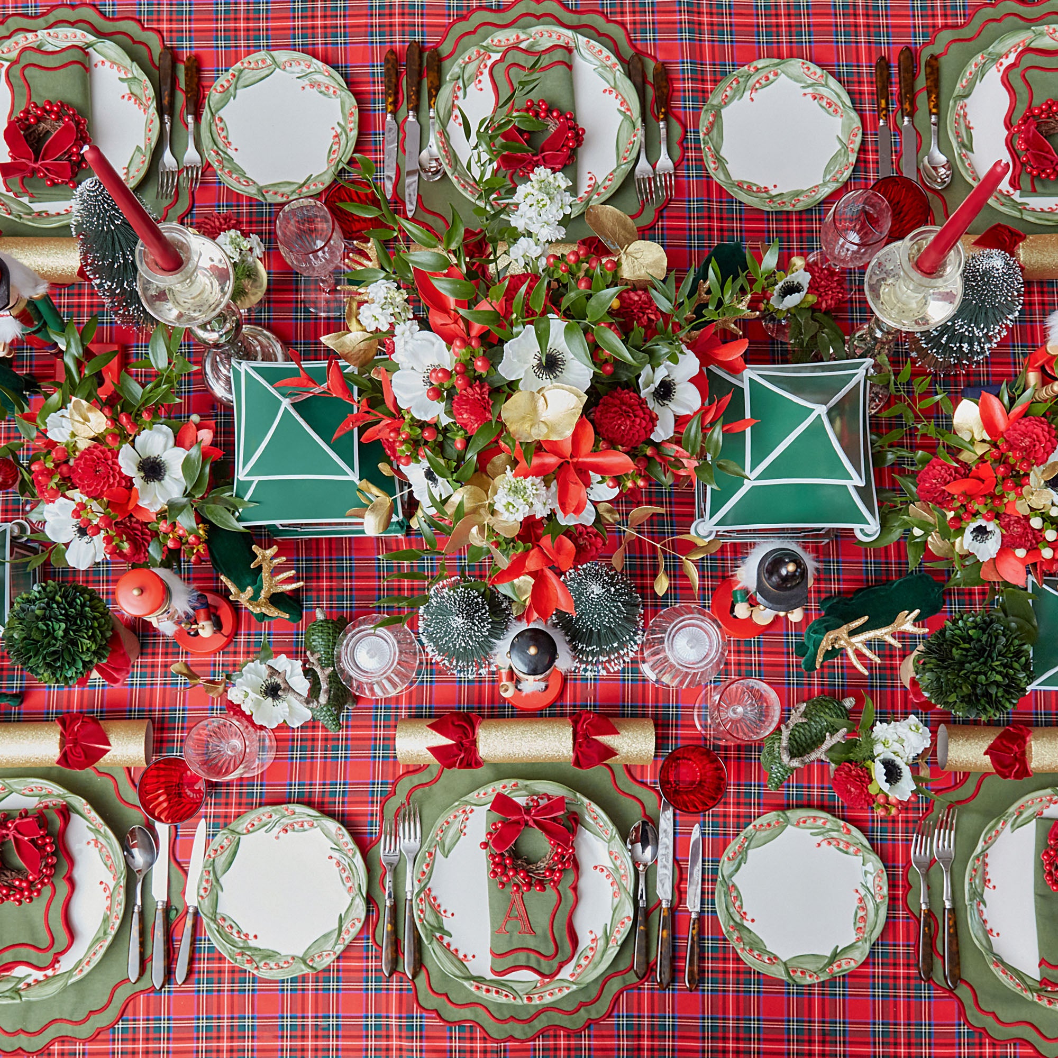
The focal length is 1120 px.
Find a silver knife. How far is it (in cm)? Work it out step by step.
Pixel: (664, 896)
Endpoints: (664, 801), (664, 987)
Size in the image = 987 - 801 = 186 px
Real size ≈ 23.8 cm
Depth = focal length · real size / size in the image = 1120 · 23.8 / 186 = 143.3 cm
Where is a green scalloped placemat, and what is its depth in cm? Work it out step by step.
Pixel: (456, 992)
Endpoints: (509, 1039), (526, 764)
Size in the image = √((526 - 509)² + (1039 - 764)²) = 276 px
Real size ≈ 35.7 cm
Depth = focal length · real size / size in the image = 1120 · 35.7 / 276 = 144.9 cm
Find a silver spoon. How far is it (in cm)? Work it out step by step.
Pixel: (642, 861)
Endpoints: (640, 977), (644, 819)
Size in the image = √((644 - 640)² + (977 - 819)²) = 158 px
Real size ≈ 20.3 cm
Depth = focal length · real size / size in the image = 1120 · 20.3 / 158 = 143.9 cm
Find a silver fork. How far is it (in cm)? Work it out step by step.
Pixel: (950, 926)
Endpoints: (948, 805), (952, 989)
Size in the image = √((952 - 948)² + (989 - 805)²) = 184 px
Real size ≈ 23.4 cm
Depth = focal length · real size / size in the image = 1120 · 23.4 / 184 = 142.4 cm
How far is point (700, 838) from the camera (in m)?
1.437
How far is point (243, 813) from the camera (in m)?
1.447
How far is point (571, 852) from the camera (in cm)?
141.9
